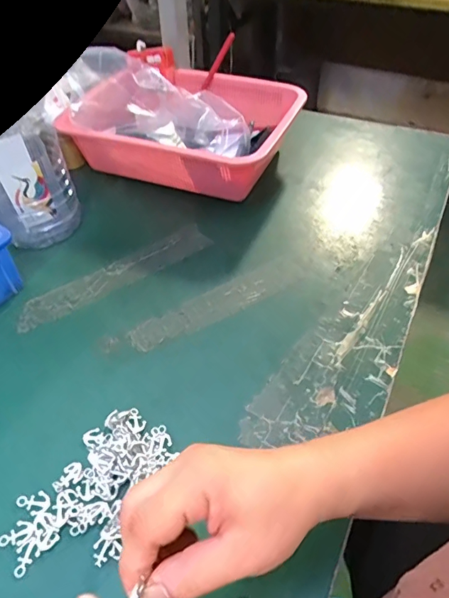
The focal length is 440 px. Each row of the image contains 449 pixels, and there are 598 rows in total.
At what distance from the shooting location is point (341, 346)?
42.0 centimetres

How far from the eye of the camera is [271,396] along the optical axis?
1.277 feet

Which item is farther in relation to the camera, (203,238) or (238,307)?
(203,238)

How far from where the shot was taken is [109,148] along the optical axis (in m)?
0.568

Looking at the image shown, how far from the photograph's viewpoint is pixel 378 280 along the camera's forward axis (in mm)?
477

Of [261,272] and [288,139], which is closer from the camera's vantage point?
[261,272]

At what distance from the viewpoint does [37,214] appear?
0.519 m

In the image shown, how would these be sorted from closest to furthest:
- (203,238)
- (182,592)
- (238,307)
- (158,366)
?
(182,592) → (158,366) → (238,307) → (203,238)

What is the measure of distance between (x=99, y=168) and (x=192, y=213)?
0.516 feet

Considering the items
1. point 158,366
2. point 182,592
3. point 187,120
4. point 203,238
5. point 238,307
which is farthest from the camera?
point 187,120

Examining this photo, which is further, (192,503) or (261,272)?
(261,272)

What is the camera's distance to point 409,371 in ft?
4.425

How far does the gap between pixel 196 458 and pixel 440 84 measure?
6.385 feet

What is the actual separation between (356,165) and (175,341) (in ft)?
1.196

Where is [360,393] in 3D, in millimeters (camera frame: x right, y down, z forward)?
(119, 82, 388)

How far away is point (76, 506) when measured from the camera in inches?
12.93

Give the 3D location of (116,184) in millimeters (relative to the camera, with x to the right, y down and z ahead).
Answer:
(-149, -159, 616)

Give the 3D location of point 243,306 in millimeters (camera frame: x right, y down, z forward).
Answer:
(19, 8, 459)

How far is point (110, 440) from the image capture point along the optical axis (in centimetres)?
35.3

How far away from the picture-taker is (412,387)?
1.335 metres

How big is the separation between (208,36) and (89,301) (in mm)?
1399

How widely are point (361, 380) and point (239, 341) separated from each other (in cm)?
11.7

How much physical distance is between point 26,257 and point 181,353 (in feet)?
0.808
